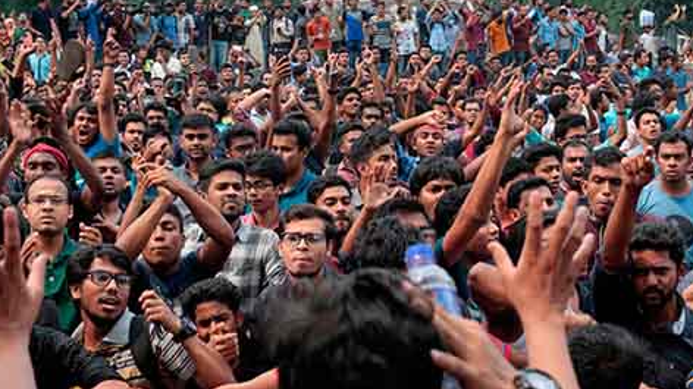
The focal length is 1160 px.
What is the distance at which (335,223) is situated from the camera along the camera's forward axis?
5.80 metres

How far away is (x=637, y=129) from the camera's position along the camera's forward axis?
9.01 m

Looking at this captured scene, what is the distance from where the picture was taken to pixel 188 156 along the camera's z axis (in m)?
7.81

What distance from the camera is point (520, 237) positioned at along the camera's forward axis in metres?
4.97

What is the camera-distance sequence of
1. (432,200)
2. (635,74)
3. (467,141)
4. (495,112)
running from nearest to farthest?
(432,200) < (467,141) < (495,112) < (635,74)

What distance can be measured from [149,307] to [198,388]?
1.30ft

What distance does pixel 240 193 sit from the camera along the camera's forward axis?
20.2ft

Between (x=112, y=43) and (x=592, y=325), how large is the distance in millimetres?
7117

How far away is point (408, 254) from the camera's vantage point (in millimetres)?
2368

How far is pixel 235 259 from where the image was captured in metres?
5.52

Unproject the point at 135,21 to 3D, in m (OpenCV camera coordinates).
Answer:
(-3.92, -3.23, 21.59)

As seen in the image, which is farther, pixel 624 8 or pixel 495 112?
pixel 624 8

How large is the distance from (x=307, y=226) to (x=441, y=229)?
0.94 metres

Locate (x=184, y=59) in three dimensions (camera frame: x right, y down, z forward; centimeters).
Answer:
(-285, -237, 2036)

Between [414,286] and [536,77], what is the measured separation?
574 inches

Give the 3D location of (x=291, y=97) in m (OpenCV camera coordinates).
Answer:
(-0.52, -0.91, 10.92)

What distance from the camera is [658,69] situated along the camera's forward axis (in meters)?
20.5

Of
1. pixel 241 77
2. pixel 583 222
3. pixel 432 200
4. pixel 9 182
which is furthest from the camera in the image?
pixel 241 77

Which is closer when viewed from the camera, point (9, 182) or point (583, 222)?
point (583, 222)

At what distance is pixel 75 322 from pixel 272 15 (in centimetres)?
1909

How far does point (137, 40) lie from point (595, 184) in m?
16.4

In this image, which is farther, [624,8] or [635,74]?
[624,8]

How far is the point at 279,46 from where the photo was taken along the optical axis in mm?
22321
